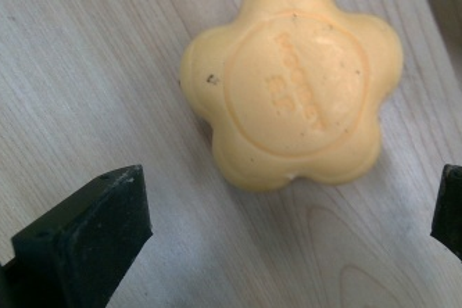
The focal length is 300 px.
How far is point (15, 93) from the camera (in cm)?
11.5
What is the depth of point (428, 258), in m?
0.12
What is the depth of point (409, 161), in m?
0.12
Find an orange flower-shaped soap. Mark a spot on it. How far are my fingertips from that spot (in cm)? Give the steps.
Where the fingertips would meet: pixel (298, 183), depth ≈ 11.2 cm
Orange flower-shaped soap: pixel (293, 90), depth ≈ 8.0 cm
Ahead = object depth - fingertip depth = 8.0 - 11.2 = -3.2 cm
Right of the fingertips ≈ -0.4 cm
Down from the fingertips ≈ -2.7 cm
Total distance = √(ahead² + right² + down²) = √((-3.2)² + (-0.4)² + (-2.7)²) = 4.2 cm
